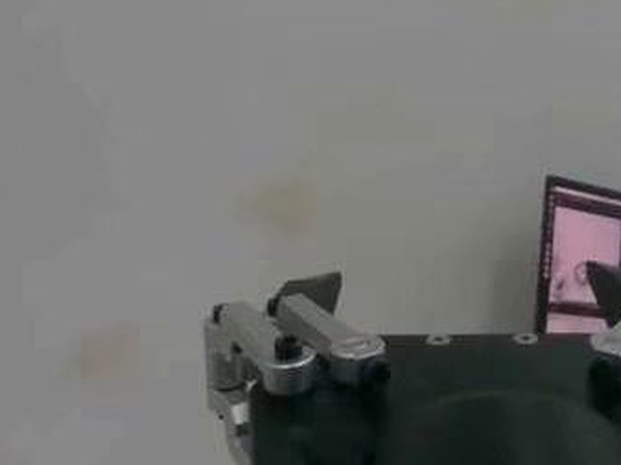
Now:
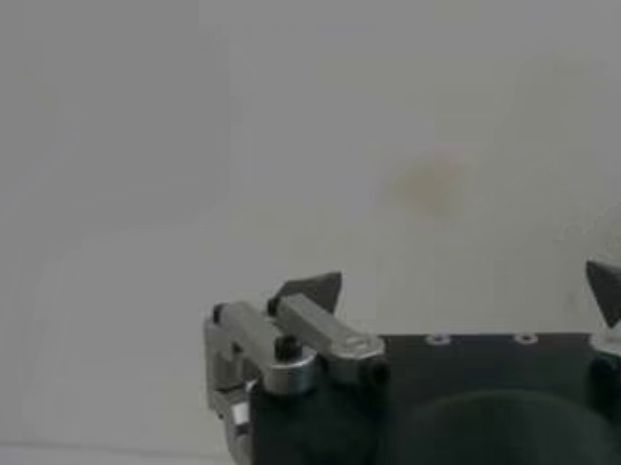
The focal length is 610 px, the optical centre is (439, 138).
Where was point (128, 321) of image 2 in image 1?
out of view
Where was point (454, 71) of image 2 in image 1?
[310, 88]
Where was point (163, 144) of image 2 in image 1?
out of view
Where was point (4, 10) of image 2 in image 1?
out of view
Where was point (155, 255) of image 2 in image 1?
out of view
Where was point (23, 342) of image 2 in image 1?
out of view
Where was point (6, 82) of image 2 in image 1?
out of view
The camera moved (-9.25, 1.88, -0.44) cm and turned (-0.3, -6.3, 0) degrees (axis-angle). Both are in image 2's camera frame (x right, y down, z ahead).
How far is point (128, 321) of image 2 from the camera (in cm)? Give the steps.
In image 1: out of view, so can't triangulate
Depth ≈ 62.4 cm
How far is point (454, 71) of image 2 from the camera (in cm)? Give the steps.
In image 1: (310, 88)
Lens distortion: small
Without the rotation = (310, 88) rotated by (0.3, 6.3, 0) degrees = (379, 86)
Shift in x = 379 − 454 = -75 px
Pixels from centre = 379 − 439 = -60 px
Depth = (focal length × move right − pixels from centre × move ahead) / shift = (610 × (-9.25) − (-60) × (-0.44)) / (-75) = (-5642.5 − 26.4) / (-75) = -5668.9 / (-75) = 75.6 cm
